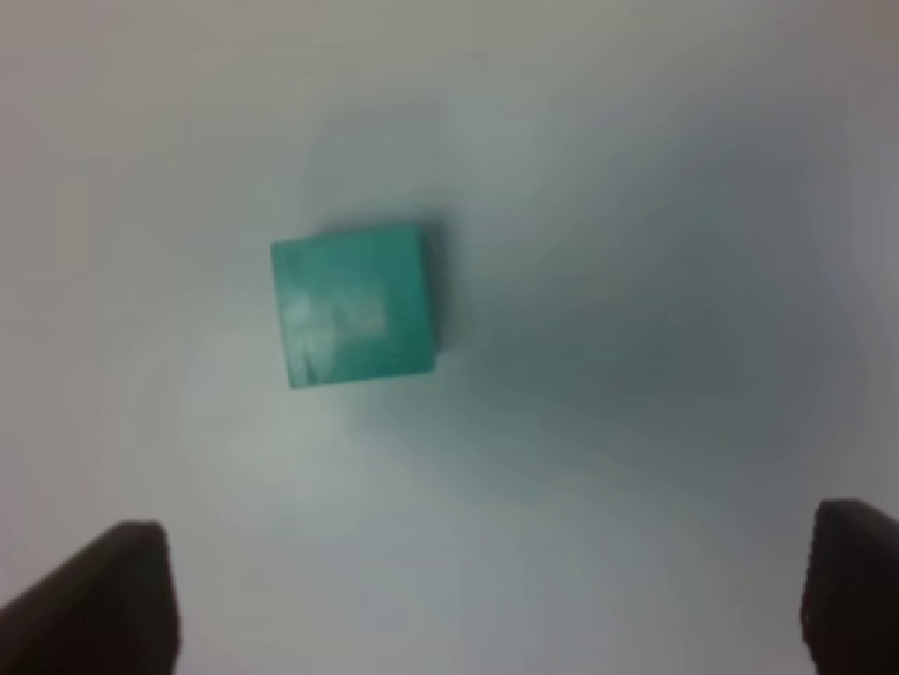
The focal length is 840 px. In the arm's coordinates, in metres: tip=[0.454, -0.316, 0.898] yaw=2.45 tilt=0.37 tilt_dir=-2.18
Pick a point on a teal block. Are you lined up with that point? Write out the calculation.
Teal block: at (356, 307)
Spot straight below the gripper: (474, 432)
Gap right in the image ≈ -0.032 m
Gap up in the image ≈ 0.039 m
Image right, in the arm's axes = (cos(yaw), sin(yaw)) = (cos(2.45), sin(2.45)) = (-0.770, 0.638)
Image up, in the arm's axes = (-sin(yaw), cos(yaw)) = (-0.638, -0.770)
Move = gap right · image right + gap up · image up = -0.032 · (-0.770, 0.638) + 0.039 · (-0.638, -0.770) = (0.000, -0.050) m
Goal = tip + move = (0.454, -0.316) + (0.000, -0.050) = (0.454, -0.366) m
Length of the move = √(0.000² + (-0.050)²) = 0.050 m
Lined up (within 0.02 m)? 0.050 ≥ 0.02, so no
